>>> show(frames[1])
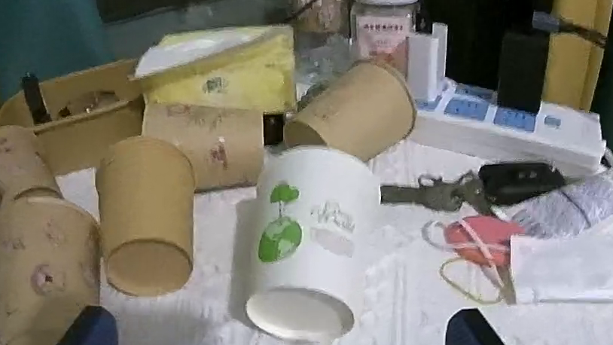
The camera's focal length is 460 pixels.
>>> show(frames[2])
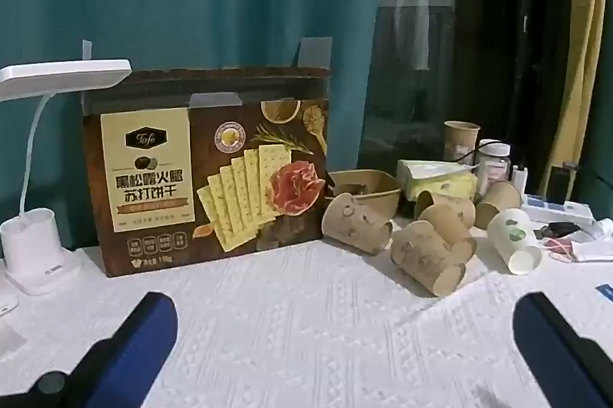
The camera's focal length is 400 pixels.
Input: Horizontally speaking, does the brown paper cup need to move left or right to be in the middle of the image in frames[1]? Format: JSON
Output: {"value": "right"}
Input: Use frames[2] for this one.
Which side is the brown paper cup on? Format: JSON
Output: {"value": "right"}
